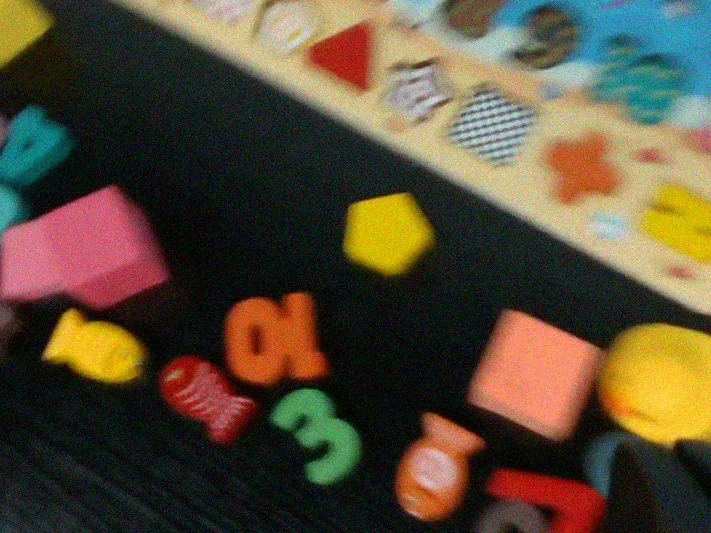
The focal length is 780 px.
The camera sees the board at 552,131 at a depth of 14.8 inches.
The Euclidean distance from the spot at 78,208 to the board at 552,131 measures 8.8 inches.
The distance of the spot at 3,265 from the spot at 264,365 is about 5.3 inches.
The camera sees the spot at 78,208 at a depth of 14.0 inches.
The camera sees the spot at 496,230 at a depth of 14.4 inches.
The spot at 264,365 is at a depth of 13.5 inches.
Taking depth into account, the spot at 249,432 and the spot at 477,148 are 6.8 inches apart.
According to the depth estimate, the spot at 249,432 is 13.5 inches from the camera.
